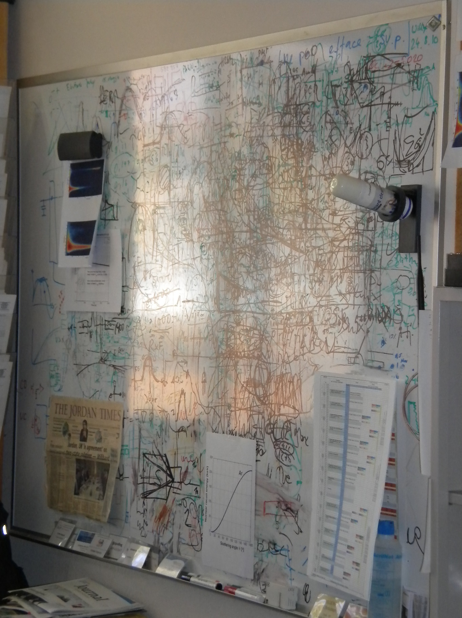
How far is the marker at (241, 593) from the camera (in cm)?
373.0
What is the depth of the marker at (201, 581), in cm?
386.8
